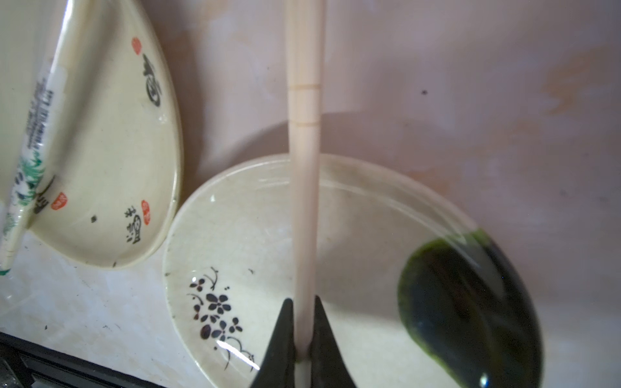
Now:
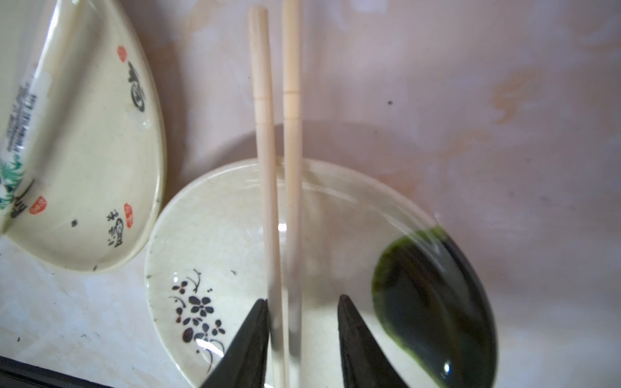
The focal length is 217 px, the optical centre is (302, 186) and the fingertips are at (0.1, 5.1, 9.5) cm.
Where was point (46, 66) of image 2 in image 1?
[62, 61]
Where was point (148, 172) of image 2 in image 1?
[165, 169]
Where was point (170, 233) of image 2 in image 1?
[188, 231]
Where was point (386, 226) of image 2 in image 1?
[418, 227]
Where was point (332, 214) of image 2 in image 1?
[357, 213]
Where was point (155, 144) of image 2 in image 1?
[171, 140]
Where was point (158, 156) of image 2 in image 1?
[175, 153]
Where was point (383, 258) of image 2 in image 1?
[412, 261]
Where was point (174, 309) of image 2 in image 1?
[192, 306]
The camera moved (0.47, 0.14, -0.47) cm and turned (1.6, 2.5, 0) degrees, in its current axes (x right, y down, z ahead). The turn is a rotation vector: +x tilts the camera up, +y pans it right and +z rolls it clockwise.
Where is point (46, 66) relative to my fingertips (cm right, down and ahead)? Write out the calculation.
Match in image 1: (62, 61)
Lens distortion: small
Without the rotation = (62, 61) rotated by (-1.6, -2.5, 0) degrees = (44, 63)
Shift in y = 63 - 66 = -3 px, too small to triangulate
Depth by eye ~ 8.0 cm
Right of the camera ~ -9.4 cm
Down from the camera ~ -4.1 cm
From the fingertips = (right, down, depth) - fingertips = (-9.4, -4.1, 8.0) - (0.1, 5.1, 9.5) = (-9.5, -9.2, -1.5) cm
Would the fingertips close on that exact spot? no
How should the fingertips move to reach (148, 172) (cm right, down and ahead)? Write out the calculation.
Match in image 1: (165, 169)
Lens distortion: small
Without the rotation = (165, 169) rotated by (-1.6, -2.5, 0) degrees = (152, 175)
Shift in x = 152 - 148 = 4 px, too small to triangulate
Depth by eye ~ 9.6 cm
Right of the camera = (x - centre x) * depth / focal length = (148 - 302) * 9.6 / 217 = -6.8 cm
Down from the camera = (y - centre y) * depth / focal length = (172 - 186) * 9.6 / 217 = -0.6 cm
From the fingertips = (right, down, depth) - fingertips = (-6.8, -0.6, 9.6) - (0.1, 5.1, 9.5) = (-6.9, -5.7, 0.1) cm
Would the fingertips close on that exact spot? no
